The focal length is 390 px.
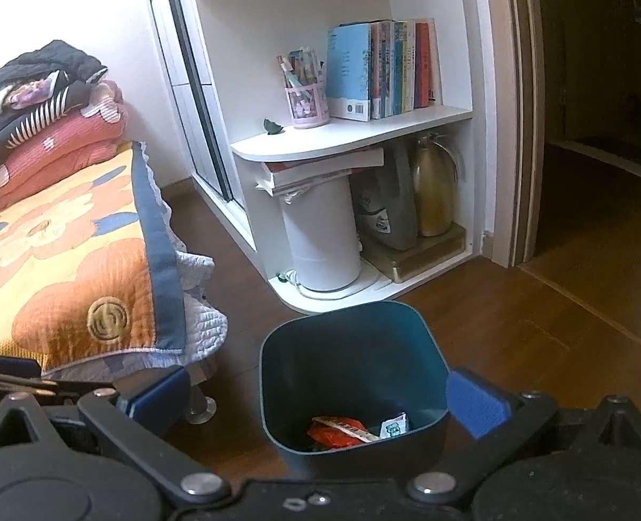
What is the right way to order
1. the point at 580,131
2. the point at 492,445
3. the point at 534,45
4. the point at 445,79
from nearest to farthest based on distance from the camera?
the point at 492,445
the point at 534,45
the point at 445,79
the point at 580,131

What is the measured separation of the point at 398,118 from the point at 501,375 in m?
0.605

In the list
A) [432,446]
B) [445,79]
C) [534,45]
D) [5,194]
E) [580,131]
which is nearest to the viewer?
[432,446]

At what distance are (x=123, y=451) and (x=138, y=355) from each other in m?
0.558

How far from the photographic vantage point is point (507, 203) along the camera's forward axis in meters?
0.908

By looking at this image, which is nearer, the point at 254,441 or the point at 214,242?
the point at 254,441

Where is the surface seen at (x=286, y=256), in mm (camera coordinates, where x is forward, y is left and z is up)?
(1075, 93, 12)

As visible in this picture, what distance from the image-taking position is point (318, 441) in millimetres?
533

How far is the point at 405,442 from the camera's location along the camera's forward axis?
348 millimetres

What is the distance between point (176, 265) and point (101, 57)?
1.459m

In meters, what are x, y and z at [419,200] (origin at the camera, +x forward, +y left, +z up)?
(0.982, -0.256, 0.156)

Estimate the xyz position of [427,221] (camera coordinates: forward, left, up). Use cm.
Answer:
(100.9, -28.4, 10.5)

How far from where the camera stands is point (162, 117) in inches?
64.95

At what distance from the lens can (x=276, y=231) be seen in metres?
1.029

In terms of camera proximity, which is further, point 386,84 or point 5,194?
point 5,194

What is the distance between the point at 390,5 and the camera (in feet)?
2.895

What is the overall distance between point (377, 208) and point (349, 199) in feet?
0.283

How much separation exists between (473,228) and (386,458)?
0.803 m

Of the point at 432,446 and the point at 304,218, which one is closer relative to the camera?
the point at 432,446

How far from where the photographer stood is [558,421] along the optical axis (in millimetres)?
75

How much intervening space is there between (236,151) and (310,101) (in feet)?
0.674

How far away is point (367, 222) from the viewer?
1039mm

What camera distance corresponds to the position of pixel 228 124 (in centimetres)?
87.7
